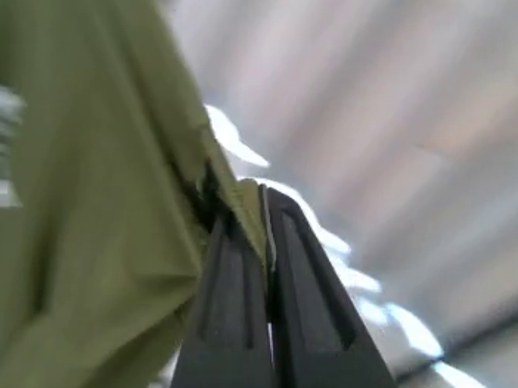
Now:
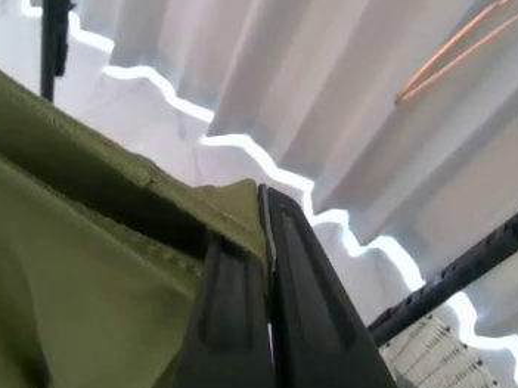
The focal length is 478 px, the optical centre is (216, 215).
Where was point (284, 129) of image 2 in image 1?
[322, 182]
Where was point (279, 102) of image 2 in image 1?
[323, 156]
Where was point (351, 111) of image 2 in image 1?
[391, 177]
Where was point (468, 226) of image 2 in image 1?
[488, 310]
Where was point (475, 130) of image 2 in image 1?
[509, 215]
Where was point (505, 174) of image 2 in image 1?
out of view
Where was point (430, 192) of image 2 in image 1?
[455, 269]
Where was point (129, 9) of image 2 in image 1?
[199, 47]
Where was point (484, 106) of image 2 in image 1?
out of view
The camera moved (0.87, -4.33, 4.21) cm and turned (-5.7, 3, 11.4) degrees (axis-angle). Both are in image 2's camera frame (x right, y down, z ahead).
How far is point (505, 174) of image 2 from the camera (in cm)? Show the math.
Same point in image 1: out of view, so can't triangulate
Estimated depth ≈ 113.2 cm
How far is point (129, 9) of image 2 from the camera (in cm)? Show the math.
Same point in image 1: (199, 47)
Lens distortion: small
Corrected for the turn = (199, 47) rotated by (5.7, -3, -11.4) degrees = (133, 0)
Shift in y = 0 − 9 = -9 px, too small to triangulate
Estimated depth ≈ 146.7 cm
